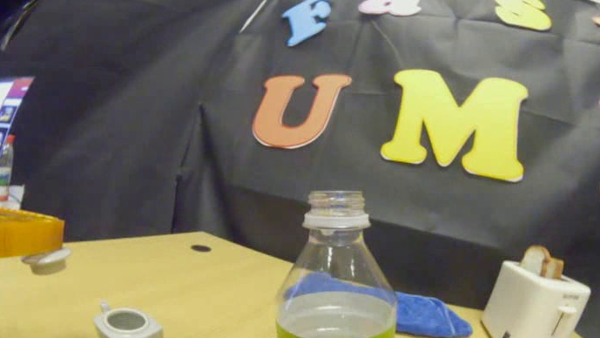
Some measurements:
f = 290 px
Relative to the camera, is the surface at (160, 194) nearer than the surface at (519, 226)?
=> nope
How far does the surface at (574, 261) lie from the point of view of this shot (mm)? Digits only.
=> 359
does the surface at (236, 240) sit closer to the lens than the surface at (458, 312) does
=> nope
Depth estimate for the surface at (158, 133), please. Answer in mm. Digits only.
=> 1023
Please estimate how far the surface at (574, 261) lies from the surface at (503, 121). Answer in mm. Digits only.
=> 427
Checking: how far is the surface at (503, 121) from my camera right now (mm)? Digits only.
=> 555
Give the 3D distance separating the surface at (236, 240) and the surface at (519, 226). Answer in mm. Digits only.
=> 830
